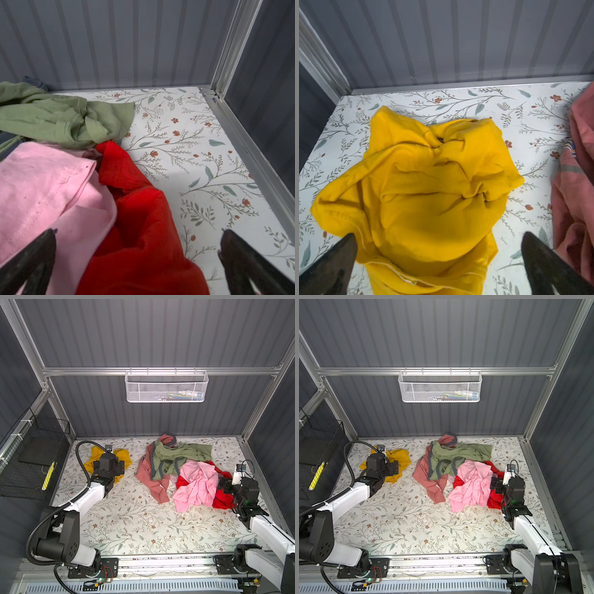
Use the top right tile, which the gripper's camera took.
- whats the distance gripper tips -> the cloth at (432, 191)
- 0.117 metres.
